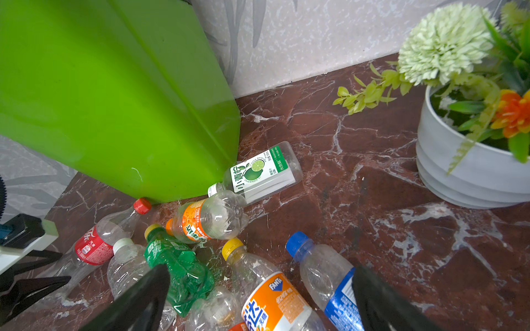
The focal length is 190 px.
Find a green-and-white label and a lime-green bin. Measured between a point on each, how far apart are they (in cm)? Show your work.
Green-and-white label: pixel (267, 163), depth ≈ 30.4 cm
Lime-green bin: pixel (116, 98), depth ≈ 20.1 cm
Difference across the image ≈ 18.0 cm
Depth difference = 30.4 - 20.1 = 10.3 cm
Total distance = √(difference across the image² + depth difference²) = √(18.0² + 10.3²) = 20.7 cm
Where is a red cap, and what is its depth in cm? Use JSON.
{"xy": [142, 205], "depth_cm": 37.7}
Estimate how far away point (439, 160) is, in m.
0.181
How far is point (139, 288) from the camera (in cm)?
7.5
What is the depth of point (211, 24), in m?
0.432
